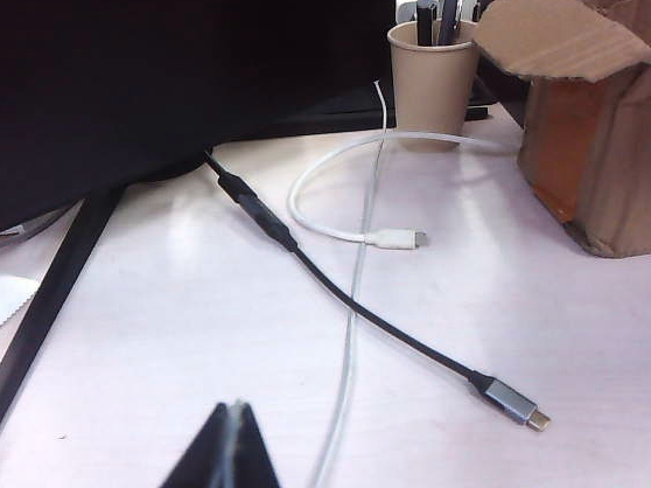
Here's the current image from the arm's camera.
Compute the displacement from the fingertips to the paper box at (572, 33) in the end-effector frame.
(A) right: 14.9cm, down: 2.7cm and forward: 21.2cm (B) left: 14.9cm, up: 2.7cm and forward: 21.2cm (C) right: 14.9cm, up: 2.7cm and forward: 21.2cm (D) left: 14.9cm, down: 2.7cm and forward: 21.2cm
(C)
